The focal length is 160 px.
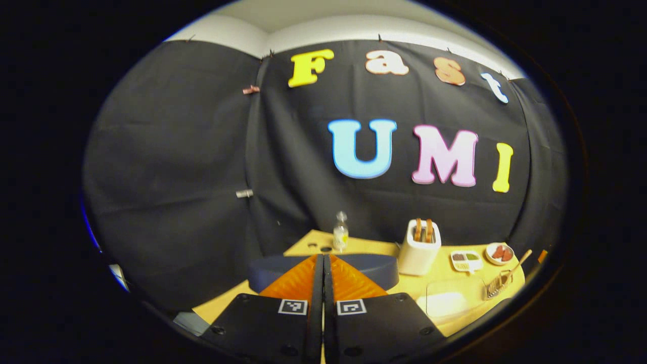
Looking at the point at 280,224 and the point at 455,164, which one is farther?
the point at 280,224

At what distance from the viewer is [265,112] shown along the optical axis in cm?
85.7

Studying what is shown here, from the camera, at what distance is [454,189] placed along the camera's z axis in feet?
1.904

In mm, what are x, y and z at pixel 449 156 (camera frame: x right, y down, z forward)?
(582, -148, 572)

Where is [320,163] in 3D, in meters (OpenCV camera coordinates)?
(-0.016, -0.124, 0.812)

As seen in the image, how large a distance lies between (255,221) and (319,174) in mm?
509

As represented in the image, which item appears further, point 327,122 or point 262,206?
point 262,206

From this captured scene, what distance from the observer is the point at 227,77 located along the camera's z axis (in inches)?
24.15

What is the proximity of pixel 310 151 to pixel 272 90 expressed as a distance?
54.8cm

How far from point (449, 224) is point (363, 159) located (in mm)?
580

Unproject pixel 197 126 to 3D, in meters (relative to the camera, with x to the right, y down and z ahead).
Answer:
(-0.597, -0.314, 0.542)

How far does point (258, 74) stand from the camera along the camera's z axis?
0.813m

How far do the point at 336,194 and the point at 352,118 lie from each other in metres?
0.435

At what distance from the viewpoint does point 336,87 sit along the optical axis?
2.326 ft

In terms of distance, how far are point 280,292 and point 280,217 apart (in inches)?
33.40

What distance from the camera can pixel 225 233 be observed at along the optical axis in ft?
2.319

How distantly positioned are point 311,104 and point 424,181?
0.729 m

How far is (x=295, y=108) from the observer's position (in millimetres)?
823

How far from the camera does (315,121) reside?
2.604ft

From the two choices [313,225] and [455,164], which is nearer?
[455,164]

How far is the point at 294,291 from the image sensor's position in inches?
3.19
